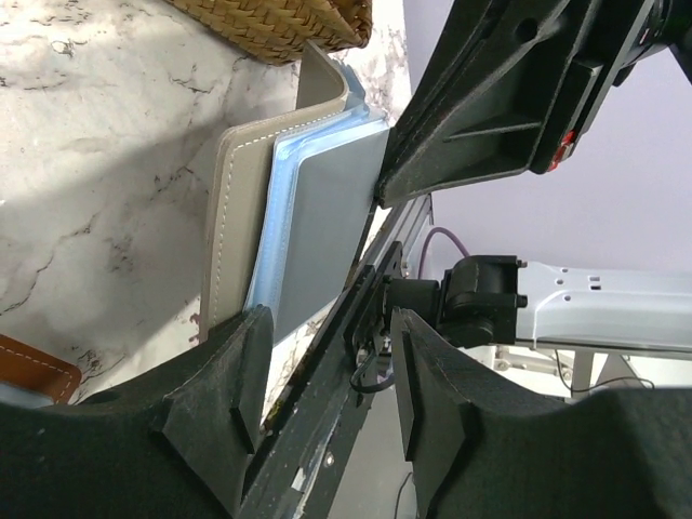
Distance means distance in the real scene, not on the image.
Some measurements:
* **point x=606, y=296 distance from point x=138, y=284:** 36.9 cm
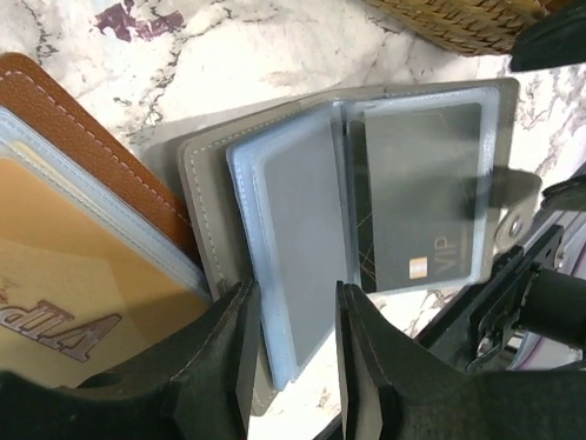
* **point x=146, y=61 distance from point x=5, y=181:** 5.1 cm
